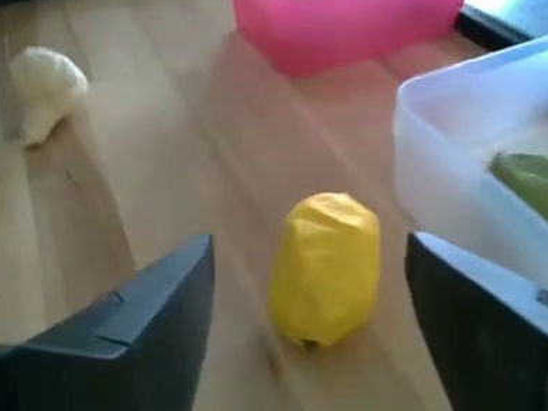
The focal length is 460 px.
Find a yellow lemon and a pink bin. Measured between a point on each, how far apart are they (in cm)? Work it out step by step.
Yellow lemon: pixel (325, 278), depth ≈ 17.9 cm
Pink bin: pixel (334, 28), depth ≈ 33.3 cm
Gap in the image plane ≈ 14.8 cm
Depth gap = 33.3 - 17.9 = 15.4 cm
Distance = √(gap in the image plane² + depth gap²) = √(14.8² + 15.4²) = 21.4 cm
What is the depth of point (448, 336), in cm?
8.6
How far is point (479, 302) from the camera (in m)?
0.07
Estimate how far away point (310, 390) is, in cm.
18.8
